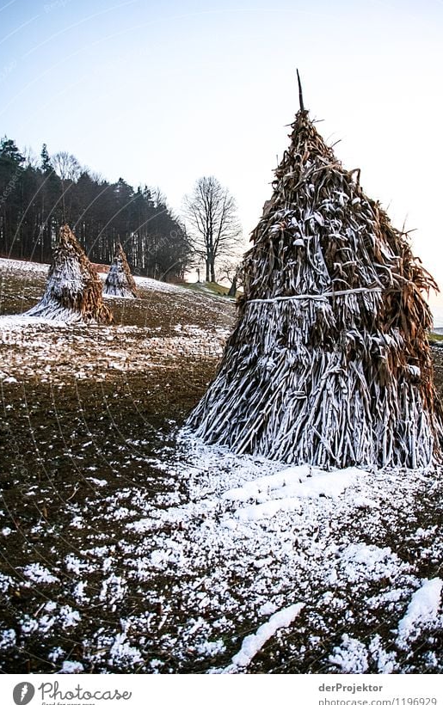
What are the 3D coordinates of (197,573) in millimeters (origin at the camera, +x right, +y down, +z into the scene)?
(-131, 1205, 2516)

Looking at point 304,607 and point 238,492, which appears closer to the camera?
point 304,607

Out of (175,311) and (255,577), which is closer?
(255,577)

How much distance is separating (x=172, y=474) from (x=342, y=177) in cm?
304

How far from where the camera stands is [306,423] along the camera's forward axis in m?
3.98

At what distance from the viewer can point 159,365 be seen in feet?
28.0

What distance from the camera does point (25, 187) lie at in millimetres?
8800

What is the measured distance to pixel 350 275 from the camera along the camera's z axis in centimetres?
401

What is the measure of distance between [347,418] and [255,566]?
171cm

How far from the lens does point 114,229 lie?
13138mm

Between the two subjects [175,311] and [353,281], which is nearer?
[353,281]

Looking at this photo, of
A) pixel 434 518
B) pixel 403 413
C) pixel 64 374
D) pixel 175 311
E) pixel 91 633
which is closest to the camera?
pixel 91 633

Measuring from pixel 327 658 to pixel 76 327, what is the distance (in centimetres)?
1104

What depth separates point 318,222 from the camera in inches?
163

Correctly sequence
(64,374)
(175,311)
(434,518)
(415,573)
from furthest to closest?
(175,311) → (64,374) → (434,518) → (415,573)

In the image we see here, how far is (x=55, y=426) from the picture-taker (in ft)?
15.9

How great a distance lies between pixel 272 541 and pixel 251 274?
8.43ft

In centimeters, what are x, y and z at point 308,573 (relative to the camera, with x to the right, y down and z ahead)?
(47, 120, 252)

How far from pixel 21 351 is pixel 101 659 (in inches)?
304

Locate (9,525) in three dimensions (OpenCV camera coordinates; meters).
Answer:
(-1.34, 1.10, 2.94)

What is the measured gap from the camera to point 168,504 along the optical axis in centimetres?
327

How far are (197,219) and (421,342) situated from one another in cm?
382

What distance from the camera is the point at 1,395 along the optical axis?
5.94m
